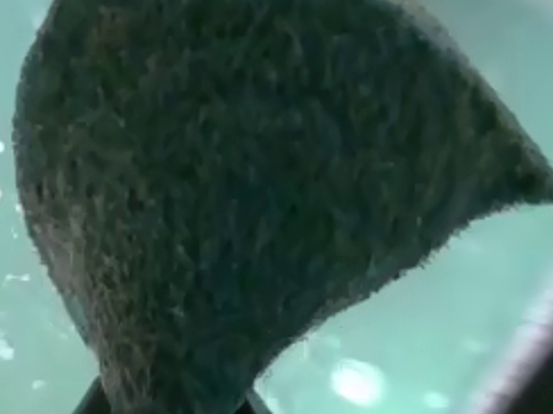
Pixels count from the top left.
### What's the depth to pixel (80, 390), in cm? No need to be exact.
That's 19 cm.

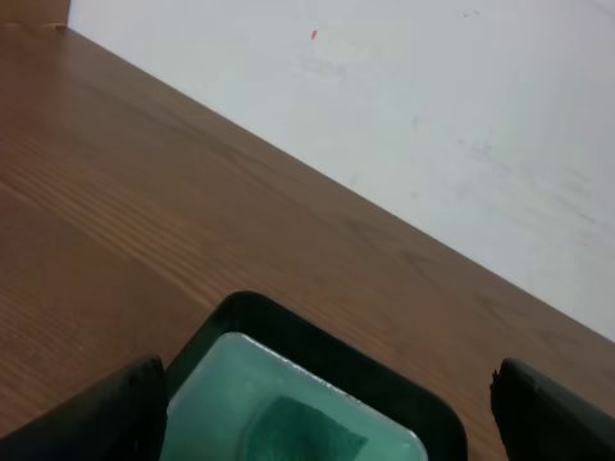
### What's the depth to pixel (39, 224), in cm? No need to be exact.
That's 32 cm.

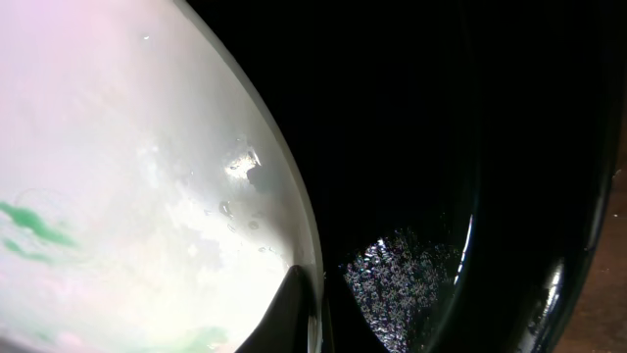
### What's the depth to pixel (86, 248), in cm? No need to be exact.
That's 11 cm.

